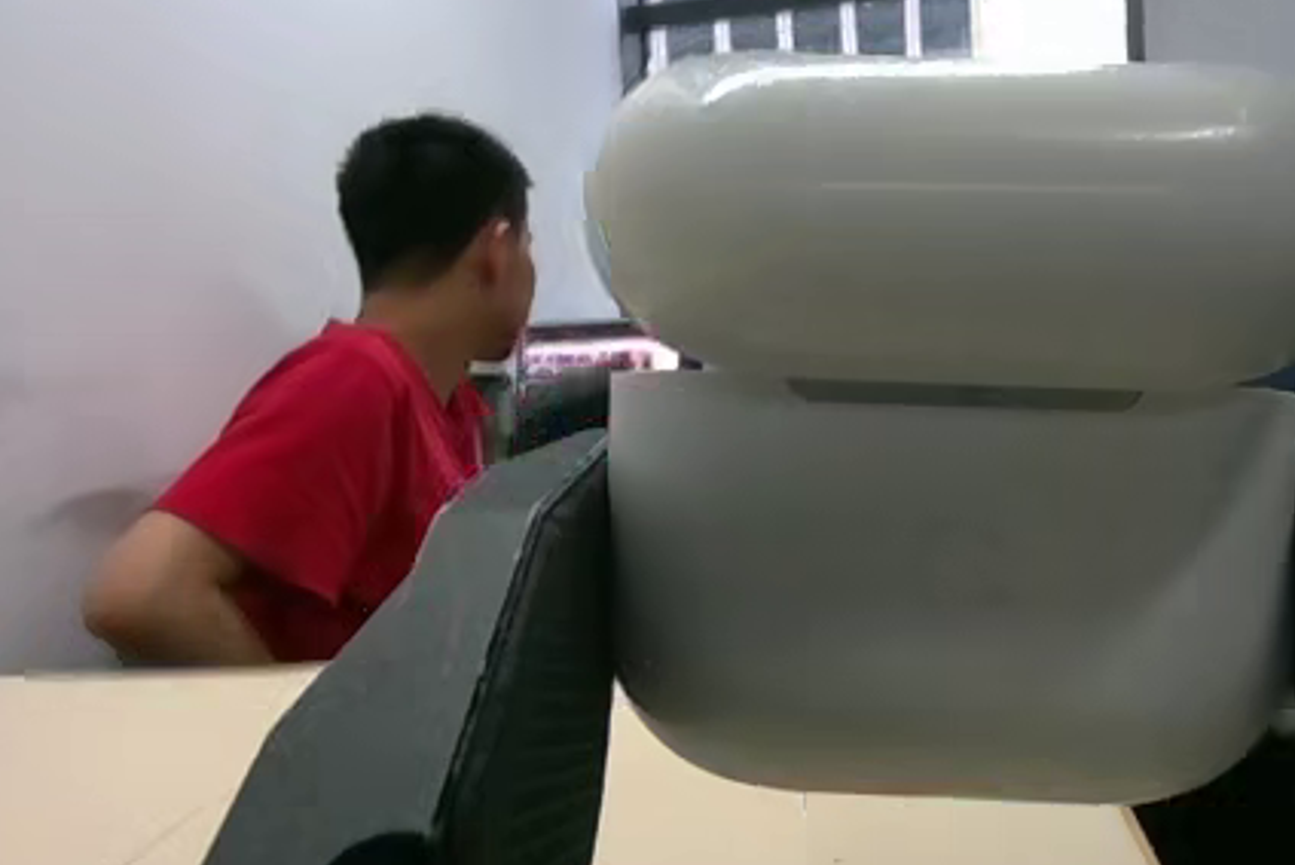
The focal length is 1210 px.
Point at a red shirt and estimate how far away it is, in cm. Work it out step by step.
Pixel: (340, 456)
Edges: (234, 596), (420, 372)
Span in the image = √((420 − 234)² + (596 − 372)²) = 291 px
Physical span ≈ 23.1 cm
Depth = focal length × physical span / span in the image = 1210 × 23.1 / 291 = 96.1 cm
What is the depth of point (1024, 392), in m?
0.085
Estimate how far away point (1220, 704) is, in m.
0.084
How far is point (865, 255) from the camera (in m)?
0.078
